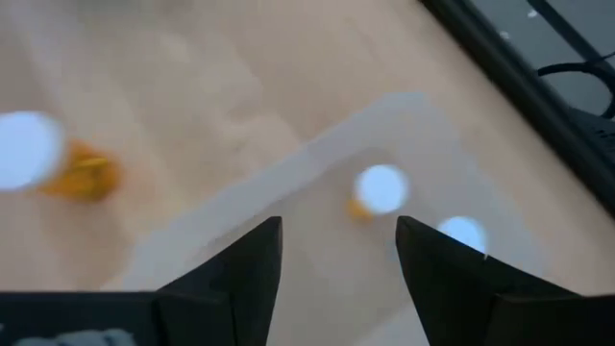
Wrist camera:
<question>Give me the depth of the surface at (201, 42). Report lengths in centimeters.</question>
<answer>Roughly 25.5 centimeters from the viewpoint.</answer>
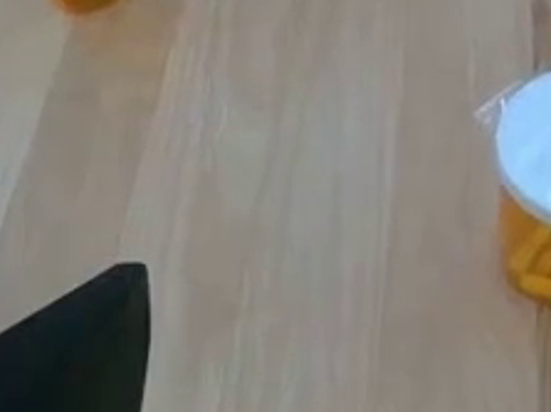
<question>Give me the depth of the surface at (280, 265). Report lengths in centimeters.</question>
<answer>Roughly 26.4 centimeters from the viewpoint.</answer>
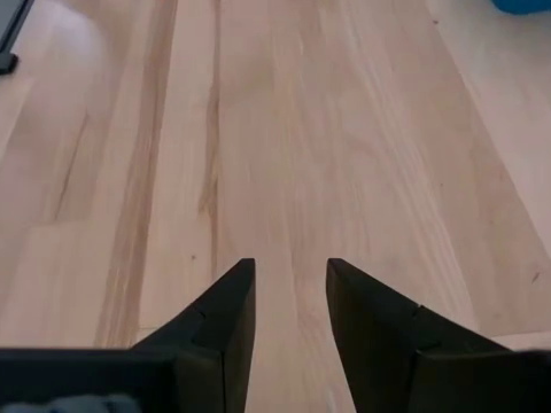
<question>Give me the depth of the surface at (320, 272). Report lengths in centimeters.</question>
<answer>Roughly 21.8 centimeters from the viewpoint.</answer>
